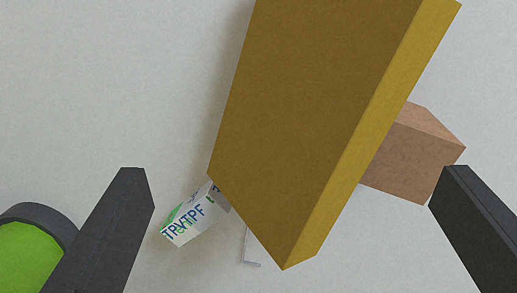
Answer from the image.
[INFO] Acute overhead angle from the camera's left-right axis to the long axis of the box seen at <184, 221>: 43°
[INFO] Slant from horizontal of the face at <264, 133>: 45°
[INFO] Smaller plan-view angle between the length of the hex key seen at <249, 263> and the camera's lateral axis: 81°
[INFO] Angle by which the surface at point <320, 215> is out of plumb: 45°
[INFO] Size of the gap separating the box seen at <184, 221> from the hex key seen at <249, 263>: 2.6cm
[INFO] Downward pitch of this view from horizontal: 62°
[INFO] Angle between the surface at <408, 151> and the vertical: 90°
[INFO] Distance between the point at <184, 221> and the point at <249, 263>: 8.9cm
